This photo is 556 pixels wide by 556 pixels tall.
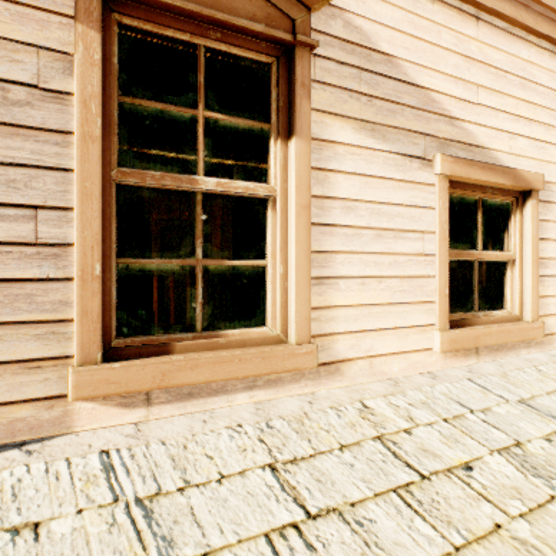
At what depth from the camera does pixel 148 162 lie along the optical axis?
25.5 feet

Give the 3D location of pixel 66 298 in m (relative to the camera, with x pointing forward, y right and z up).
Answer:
(1.96, -0.91, -0.09)

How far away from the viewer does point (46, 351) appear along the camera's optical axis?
6.31 feet

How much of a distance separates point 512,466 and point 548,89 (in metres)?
3.27

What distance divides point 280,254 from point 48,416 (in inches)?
54.2

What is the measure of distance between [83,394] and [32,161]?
1.00 metres

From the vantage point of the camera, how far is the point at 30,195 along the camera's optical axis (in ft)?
6.18

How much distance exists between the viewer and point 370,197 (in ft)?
9.41

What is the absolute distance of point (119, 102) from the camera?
2.29m

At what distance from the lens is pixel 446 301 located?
3.21 meters

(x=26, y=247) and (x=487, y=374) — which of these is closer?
(x=26, y=247)

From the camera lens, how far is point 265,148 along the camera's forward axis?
2767 mm

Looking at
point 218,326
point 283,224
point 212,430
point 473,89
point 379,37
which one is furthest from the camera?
point 218,326

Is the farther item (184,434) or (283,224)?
(283,224)

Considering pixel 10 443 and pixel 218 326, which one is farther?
pixel 218 326

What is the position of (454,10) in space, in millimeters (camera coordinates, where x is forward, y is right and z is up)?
(3275, 1267, 1917)

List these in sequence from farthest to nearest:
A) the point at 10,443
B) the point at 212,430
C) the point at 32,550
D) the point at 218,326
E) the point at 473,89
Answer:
the point at 218,326 → the point at 473,89 → the point at 212,430 → the point at 10,443 → the point at 32,550

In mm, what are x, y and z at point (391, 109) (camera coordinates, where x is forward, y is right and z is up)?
(2958, 735, 1090)

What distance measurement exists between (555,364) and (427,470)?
7.14 ft

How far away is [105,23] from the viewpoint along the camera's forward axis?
81.6 inches

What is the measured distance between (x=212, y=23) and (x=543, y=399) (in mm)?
2983

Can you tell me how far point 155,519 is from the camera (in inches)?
62.6

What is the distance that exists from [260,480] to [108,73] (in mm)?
1902
